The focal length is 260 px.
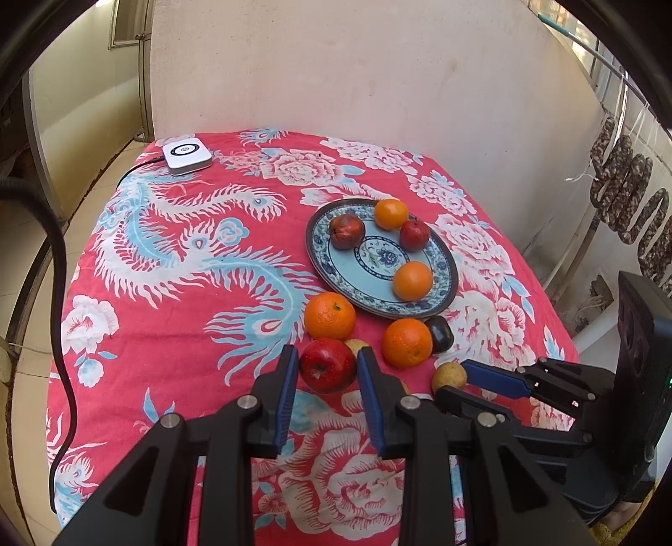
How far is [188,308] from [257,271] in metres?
0.06

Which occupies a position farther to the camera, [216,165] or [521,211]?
[521,211]

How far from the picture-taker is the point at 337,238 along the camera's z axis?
0.21 metres

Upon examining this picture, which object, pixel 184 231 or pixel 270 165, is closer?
pixel 184 231

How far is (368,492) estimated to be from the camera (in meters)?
0.12

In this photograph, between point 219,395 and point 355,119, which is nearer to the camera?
point 219,395

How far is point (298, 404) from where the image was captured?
0.475 ft

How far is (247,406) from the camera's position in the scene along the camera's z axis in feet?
0.25

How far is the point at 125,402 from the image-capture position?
4.58 inches

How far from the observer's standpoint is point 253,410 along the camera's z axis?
0.07 m

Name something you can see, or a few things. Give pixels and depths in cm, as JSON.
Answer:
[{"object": "cloth", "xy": [177, 269], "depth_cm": 18.5}, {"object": "yellow fruit", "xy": [450, 377], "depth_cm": 15.1}, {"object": "plate", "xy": [446, 290], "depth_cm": 21.7}, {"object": "red apple", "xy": [328, 364], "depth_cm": 11.9}, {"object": "dark plum", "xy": [440, 334], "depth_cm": 17.4}]

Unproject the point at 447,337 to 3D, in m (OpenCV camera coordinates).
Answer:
(0.090, 0.036, 0.173)

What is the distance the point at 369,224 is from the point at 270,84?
29.4 cm

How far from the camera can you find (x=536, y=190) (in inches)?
24.23

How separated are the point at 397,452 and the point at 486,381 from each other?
0.416 ft

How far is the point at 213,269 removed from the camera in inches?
7.63

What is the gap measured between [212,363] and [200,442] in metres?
0.09

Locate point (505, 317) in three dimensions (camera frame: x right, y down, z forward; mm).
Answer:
(197, 32, 229)
